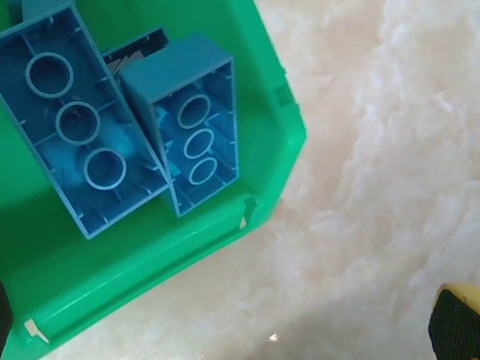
Q1. After a vertical flip (top swapped with bottom), which half of the image would the blue lego at (43, 66) be in, left or right?
Options: right | left
A1. left

Q2. If this photo were printed as a transparency, would the blue lego at (43, 66) appear on the right or left when viewed face-up?
Options: left | right
A2. left

